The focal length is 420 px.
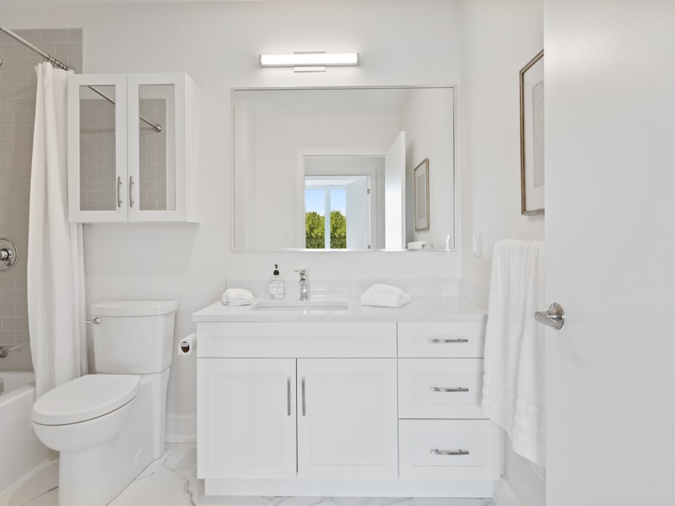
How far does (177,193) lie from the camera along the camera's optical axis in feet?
7.22

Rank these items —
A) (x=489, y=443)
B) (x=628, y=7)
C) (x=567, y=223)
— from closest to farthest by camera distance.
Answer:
(x=628, y=7), (x=567, y=223), (x=489, y=443)

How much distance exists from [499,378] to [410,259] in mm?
948

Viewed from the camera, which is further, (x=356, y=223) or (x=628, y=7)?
(x=356, y=223)

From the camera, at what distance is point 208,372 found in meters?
1.80

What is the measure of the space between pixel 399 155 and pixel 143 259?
156cm

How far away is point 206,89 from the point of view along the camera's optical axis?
2.38 metres

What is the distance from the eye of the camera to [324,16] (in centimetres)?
237

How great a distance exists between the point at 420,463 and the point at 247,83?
6.96ft

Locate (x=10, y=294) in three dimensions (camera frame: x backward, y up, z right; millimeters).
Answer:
(-2358, -235, -1846)

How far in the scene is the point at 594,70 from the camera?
33.9 inches

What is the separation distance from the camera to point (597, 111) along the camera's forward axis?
854 mm

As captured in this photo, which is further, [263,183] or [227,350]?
[263,183]

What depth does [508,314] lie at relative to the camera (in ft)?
5.01

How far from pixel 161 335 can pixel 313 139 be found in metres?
1.33

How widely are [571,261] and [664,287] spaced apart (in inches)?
11.0

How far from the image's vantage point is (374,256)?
2.43 metres

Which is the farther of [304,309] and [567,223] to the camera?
[304,309]

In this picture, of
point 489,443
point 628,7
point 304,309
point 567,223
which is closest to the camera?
point 628,7

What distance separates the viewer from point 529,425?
4.32ft

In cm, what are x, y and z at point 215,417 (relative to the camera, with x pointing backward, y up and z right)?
(-180, -70, -52)

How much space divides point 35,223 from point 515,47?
92.9 inches

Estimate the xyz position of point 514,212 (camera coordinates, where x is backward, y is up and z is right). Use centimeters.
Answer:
(-170, 16, 70)
